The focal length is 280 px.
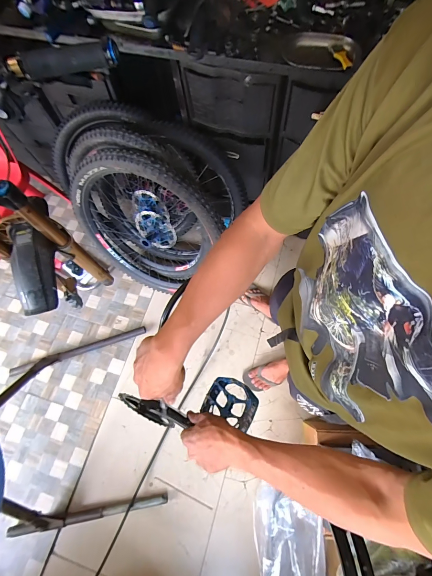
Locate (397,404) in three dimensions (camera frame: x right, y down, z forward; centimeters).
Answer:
(16.5, 10.4, 25.0)

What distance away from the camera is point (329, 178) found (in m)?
0.27

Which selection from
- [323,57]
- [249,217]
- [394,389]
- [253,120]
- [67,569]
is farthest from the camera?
[67,569]

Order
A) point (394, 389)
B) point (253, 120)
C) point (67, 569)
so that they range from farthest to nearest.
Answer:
point (67, 569) > point (253, 120) > point (394, 389)

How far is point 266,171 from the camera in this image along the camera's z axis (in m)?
1.21

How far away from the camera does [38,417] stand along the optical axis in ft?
4.46

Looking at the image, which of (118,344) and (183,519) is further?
(118,344)

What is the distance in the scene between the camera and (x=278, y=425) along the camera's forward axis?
1.27m

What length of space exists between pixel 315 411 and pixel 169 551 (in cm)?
98.8

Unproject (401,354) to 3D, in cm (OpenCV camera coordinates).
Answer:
(16.2, 5.7, 23.9)

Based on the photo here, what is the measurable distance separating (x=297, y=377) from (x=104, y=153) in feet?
3.02

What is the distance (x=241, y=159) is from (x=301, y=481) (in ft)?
3.54

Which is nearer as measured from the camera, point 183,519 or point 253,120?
point 253,120

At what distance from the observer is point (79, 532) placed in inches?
46.46

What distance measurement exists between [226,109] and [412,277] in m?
0.98

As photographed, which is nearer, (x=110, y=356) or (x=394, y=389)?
(x=394, y=389)

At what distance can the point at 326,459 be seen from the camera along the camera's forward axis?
0.38m

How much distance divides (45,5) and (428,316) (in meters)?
1.38

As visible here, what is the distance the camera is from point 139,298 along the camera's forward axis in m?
1.50

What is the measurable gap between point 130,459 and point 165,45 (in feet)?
5.16

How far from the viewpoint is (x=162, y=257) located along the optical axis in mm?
1520

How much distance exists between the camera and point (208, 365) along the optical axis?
1.36 m

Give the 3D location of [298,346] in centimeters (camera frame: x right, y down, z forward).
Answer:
(14.9, 10.3, 49.8)
